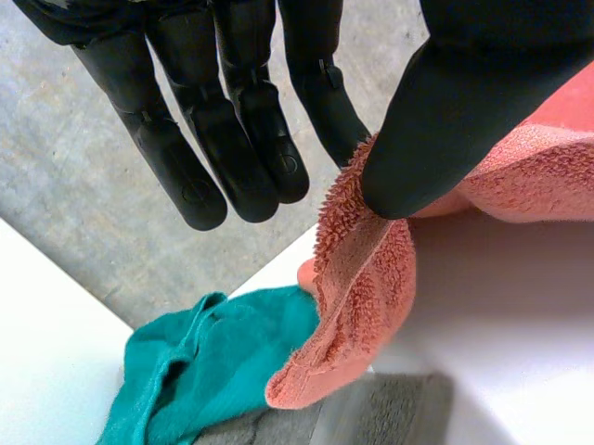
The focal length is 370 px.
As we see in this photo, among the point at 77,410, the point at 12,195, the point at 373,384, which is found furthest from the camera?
the point at 12,195

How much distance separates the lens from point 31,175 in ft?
1.70

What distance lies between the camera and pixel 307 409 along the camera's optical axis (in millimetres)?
301

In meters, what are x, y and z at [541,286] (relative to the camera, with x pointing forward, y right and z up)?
(0.259, 0.174, -0.044)

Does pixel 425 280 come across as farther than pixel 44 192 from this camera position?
No

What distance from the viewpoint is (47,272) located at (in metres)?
0.51

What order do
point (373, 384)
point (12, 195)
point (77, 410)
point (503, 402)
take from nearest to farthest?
point (503, 402), point (373, 384), point (77, 410), point (12, 195)

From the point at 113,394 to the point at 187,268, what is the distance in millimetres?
214

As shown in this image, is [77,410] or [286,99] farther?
[286,99]

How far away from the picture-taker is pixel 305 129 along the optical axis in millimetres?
596

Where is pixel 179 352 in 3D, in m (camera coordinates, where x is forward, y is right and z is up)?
(0.335, -0.109, -0.118)

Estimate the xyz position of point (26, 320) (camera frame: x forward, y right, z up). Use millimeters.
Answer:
(420, -316, -110)

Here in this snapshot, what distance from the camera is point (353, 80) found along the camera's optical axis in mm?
597

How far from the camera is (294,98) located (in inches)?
22.81

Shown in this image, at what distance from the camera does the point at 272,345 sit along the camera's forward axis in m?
0.32

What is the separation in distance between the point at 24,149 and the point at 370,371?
0.54 meters

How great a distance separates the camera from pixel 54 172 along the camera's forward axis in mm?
523

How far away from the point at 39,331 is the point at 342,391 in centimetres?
36.3

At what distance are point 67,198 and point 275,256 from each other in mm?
332

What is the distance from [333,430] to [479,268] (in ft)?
0.58

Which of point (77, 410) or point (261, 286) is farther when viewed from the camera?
point (261, 286)

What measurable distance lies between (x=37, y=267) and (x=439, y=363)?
0.52 metres

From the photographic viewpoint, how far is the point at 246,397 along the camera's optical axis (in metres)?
0.28
